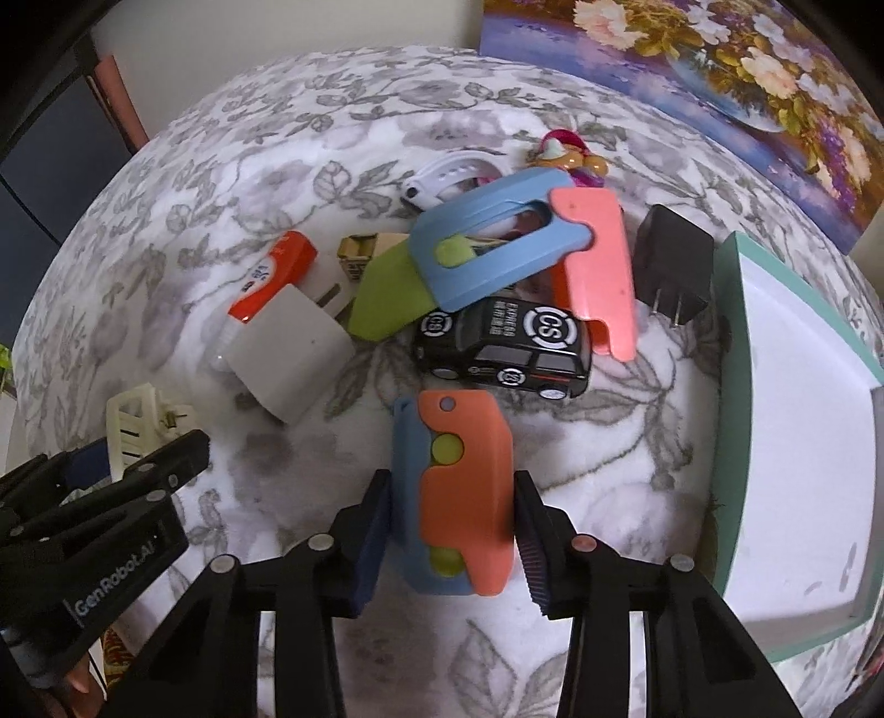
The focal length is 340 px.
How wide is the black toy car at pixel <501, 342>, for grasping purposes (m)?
0.03 m
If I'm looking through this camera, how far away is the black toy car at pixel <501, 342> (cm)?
12 cm
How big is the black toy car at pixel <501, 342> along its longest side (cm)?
7 cm
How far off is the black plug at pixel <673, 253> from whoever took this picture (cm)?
13 cm
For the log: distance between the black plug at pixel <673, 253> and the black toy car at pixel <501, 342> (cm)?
10 cm
